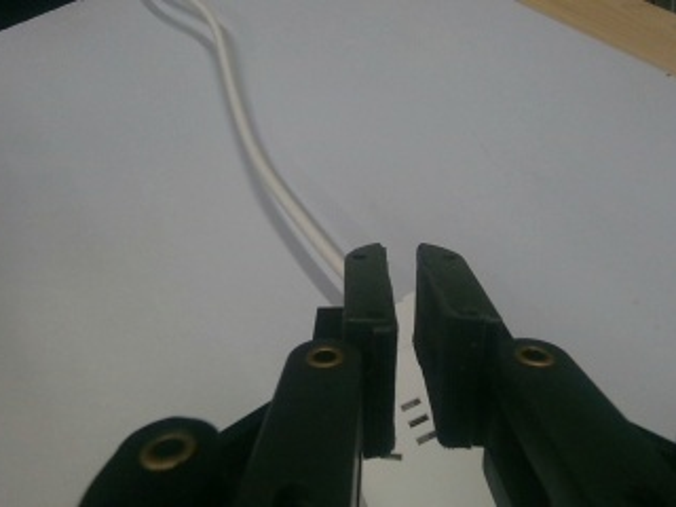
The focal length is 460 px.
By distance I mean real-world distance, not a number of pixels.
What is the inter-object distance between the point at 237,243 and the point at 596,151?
0.215 meters

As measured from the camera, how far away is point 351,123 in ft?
0.967

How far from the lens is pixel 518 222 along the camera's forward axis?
0.796 ft

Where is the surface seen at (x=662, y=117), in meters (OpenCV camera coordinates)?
(0.200, -0.084, 0.276)

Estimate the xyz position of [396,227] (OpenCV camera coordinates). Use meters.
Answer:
(0.032, -0.014, 0.248)

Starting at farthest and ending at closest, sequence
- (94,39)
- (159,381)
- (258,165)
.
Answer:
(94,39), (258,165), (159,381)

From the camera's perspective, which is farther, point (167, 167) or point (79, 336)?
point (167, 167)

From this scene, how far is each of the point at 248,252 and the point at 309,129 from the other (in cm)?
9.6

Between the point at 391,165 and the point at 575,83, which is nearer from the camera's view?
the point at 391,165

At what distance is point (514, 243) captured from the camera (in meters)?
0.236

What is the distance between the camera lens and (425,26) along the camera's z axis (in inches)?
13.56

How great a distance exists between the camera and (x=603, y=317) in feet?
0.690

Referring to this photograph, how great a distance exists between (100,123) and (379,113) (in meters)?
0.190

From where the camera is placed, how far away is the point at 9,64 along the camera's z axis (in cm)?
36.2

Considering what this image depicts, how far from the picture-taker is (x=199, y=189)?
275 millimetres

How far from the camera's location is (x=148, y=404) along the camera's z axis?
0.209m

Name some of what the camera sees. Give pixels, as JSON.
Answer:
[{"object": "cable", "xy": [248, 138]}]
